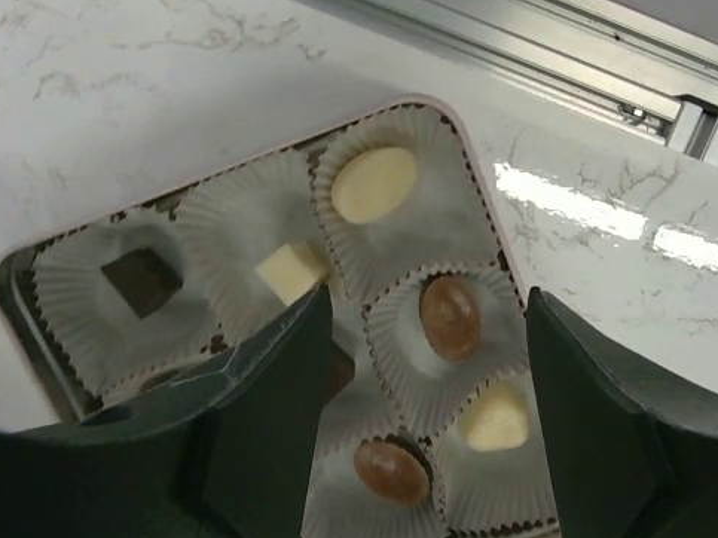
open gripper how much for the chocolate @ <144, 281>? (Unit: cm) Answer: 2.0
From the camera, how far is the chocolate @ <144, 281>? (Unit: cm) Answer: 23.4
